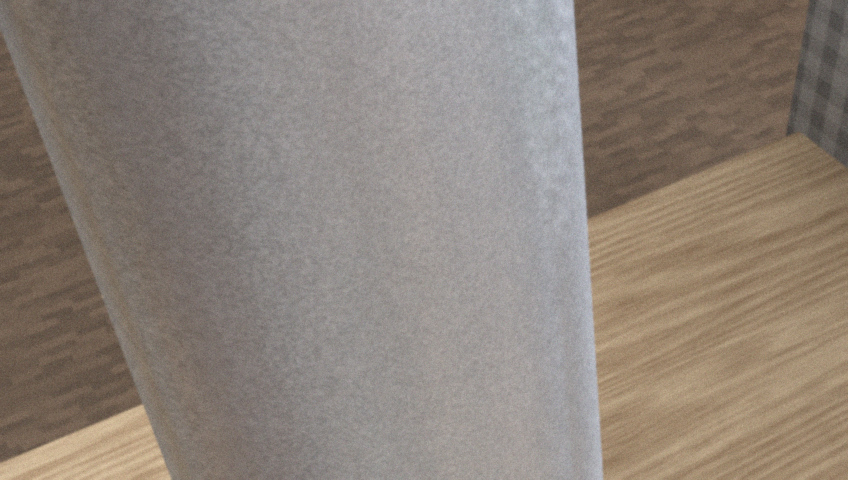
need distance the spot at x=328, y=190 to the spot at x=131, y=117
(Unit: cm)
2.7 cm
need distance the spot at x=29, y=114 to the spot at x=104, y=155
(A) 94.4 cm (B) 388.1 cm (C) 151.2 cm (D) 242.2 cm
(D)
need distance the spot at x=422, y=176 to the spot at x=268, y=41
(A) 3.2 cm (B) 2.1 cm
(A)
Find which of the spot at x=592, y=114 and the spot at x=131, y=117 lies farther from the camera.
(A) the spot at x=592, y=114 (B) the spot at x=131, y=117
(A)
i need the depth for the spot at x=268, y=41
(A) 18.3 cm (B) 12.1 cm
(A)
